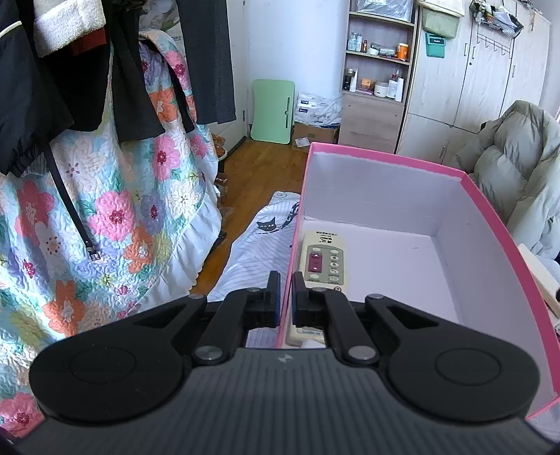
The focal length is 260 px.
**What's nearer the camera in this picture, the point at (386, 348) or the remote at (323, 258)?**
the point at (386, 348)

**Tell me the distance from the viewpoint to the point at (310, 399).**
0.04 meters

**is the pink box at (497, 223) closer than 0.091 meters to the camera**
no

**What's the distance from my viewpoint to the point at (342, 83)?**
1.67 meters

**Which is closer to where the photo was taken from, the point at (429, 99) or the point at (251, 67)?**
the point at (429, 99)

**I want the depth gap: how far behind the point at (232, 56) is the point at (271, 89)?**
0.38 meters

